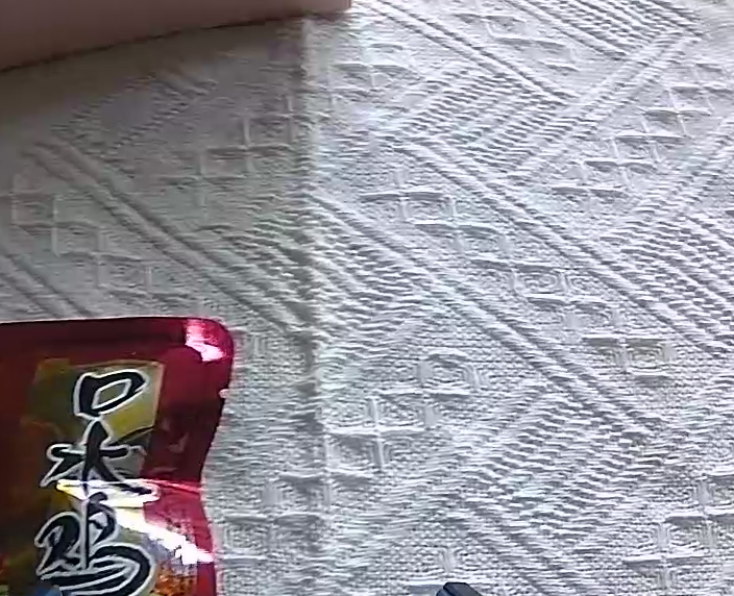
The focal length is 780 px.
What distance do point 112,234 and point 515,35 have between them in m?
0.144

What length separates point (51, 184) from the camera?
21.0 cm

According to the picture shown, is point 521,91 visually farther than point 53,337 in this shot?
Yes

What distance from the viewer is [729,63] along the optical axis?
0.247 metres

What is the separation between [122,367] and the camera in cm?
17.4

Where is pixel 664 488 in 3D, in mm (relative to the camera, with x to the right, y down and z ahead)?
(78, 46, 185)

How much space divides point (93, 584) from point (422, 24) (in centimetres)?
19.4

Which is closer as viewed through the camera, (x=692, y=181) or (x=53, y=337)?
(x=53, y=337)

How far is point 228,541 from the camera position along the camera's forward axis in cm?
17.2

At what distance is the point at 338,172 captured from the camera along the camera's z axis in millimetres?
216

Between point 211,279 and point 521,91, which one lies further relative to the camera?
point 521,91

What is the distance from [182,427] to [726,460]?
0.140 meters

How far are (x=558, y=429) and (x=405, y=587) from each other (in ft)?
0.181

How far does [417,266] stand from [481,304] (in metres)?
0.020

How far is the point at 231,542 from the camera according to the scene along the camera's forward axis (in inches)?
6.77

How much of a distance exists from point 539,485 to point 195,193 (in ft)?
0.394

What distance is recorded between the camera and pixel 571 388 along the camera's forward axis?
0.195m

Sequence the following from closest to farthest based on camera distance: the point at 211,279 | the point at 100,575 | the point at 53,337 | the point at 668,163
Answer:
the point at 100,575 → the point at 53,337 → the point at 211,279 → the point at 668,163

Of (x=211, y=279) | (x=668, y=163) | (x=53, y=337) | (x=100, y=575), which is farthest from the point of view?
(x=668, y=163)

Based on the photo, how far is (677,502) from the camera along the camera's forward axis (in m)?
0.183

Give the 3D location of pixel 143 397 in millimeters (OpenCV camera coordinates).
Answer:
(-51, 22, 171)

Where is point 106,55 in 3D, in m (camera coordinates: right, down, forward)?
(-0.080, -0.080, 0.231)

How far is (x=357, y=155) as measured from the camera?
0.219m
